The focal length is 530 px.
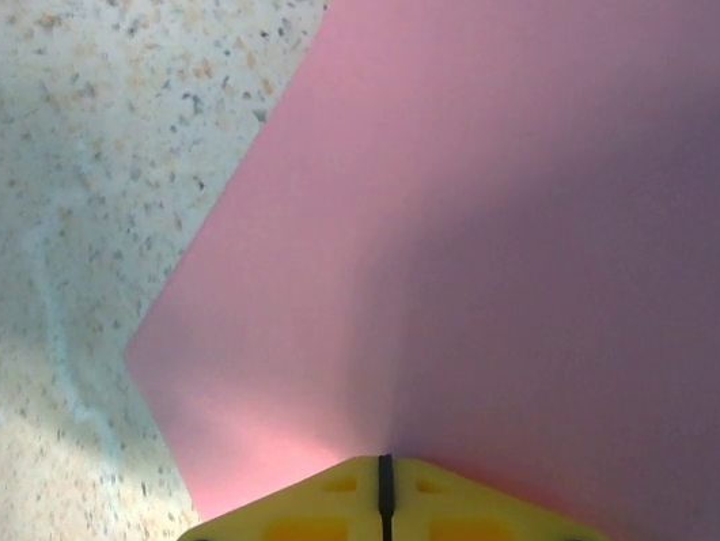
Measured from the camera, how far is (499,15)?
69 mm

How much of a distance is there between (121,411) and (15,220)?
0.07m

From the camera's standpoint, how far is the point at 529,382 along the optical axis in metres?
0.08

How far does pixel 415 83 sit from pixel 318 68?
18 mm

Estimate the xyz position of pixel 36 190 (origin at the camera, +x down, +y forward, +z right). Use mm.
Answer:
(-22, 150, -90)

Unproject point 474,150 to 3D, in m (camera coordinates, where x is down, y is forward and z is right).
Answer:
(-0.017, 0.075, 0.016)

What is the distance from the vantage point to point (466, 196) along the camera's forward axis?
7.7 centimetres

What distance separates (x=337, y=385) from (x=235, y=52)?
6.3 cm

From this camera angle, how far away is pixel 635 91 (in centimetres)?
6.2

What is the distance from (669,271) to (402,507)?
46mm

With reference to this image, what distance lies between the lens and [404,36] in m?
0.08

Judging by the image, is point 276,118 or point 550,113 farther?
point 276,118

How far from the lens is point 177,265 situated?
121 millimetres

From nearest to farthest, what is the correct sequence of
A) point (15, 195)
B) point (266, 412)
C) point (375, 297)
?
point (375, 297), point (266, 412), point (15, 195)

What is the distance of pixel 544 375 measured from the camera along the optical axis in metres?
0.08

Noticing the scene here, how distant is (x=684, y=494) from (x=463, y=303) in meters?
0.04

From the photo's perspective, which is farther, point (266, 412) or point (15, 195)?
point (15, 195)

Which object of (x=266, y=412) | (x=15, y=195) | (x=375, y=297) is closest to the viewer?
(x=375, y=297)

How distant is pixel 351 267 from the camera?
0.305ft

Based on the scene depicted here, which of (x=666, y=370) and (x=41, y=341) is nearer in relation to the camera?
(x=666, y=370)

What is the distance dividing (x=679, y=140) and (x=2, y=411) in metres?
0.24

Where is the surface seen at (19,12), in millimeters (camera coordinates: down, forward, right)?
(-62, 132, -82)

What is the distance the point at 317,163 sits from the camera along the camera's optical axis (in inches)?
3.62
